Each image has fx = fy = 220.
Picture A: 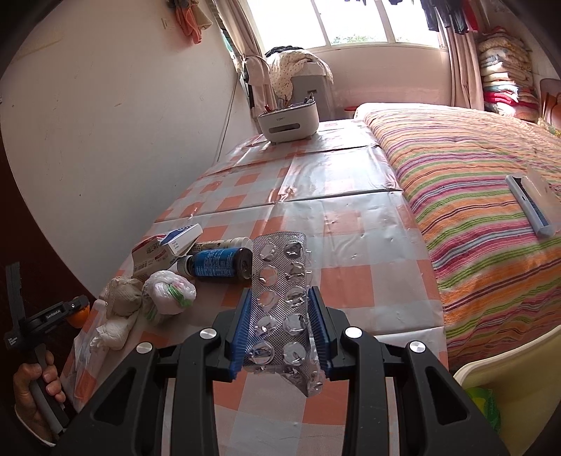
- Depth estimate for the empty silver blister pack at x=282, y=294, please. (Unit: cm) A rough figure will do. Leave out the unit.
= 11
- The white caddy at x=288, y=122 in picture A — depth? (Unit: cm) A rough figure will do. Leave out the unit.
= 64
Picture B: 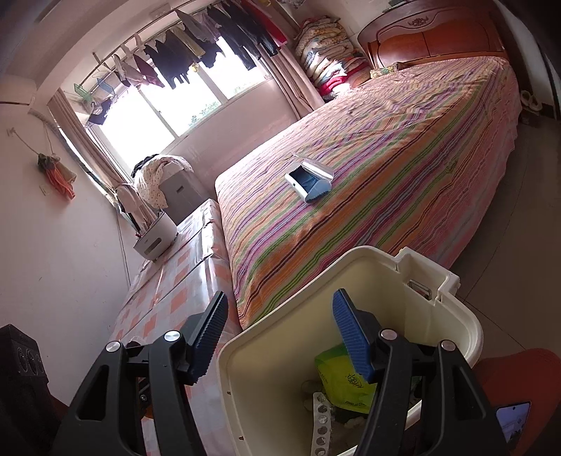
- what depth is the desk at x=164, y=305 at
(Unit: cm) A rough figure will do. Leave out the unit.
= 44
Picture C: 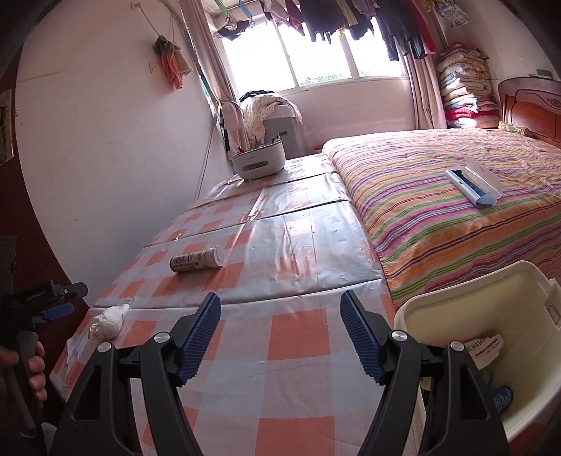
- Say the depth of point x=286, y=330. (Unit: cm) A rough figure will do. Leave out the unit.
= 20
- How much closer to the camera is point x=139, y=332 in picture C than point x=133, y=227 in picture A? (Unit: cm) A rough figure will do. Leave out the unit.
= 37
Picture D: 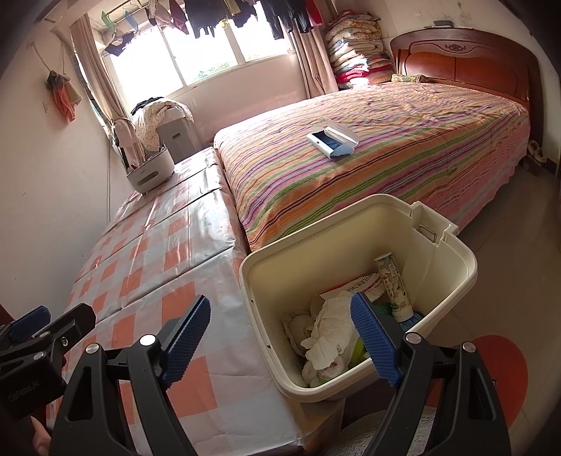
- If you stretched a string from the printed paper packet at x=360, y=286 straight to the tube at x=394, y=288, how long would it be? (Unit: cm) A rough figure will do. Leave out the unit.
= 6
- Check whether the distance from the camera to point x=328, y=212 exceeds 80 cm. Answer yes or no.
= No
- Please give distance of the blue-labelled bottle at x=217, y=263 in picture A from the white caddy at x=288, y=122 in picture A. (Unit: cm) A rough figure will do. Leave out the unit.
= 59
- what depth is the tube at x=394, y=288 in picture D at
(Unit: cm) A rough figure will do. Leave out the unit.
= 27
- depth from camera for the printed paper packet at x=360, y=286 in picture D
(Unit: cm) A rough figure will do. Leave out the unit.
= 31
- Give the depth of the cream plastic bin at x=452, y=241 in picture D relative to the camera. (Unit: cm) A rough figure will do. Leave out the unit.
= 17
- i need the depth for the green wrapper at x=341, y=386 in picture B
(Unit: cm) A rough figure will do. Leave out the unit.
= 22
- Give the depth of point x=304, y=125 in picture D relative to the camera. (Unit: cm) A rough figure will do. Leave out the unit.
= 66
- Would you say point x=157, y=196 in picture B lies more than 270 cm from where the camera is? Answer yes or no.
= No
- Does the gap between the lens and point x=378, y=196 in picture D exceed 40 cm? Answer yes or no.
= No
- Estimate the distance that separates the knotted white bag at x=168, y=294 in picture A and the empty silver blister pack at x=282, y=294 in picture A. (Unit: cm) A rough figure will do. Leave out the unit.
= 14
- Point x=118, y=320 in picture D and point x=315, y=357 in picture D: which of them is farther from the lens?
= point x=118, y=320 in picture D
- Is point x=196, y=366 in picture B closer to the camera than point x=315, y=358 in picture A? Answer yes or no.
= Yes
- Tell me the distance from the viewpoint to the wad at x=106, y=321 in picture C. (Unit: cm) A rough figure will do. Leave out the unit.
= 23
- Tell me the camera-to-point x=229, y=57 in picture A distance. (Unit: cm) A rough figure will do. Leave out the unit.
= 112
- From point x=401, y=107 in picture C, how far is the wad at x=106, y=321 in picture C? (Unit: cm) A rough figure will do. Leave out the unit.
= 317
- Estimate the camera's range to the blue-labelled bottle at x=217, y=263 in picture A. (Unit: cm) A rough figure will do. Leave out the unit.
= 24
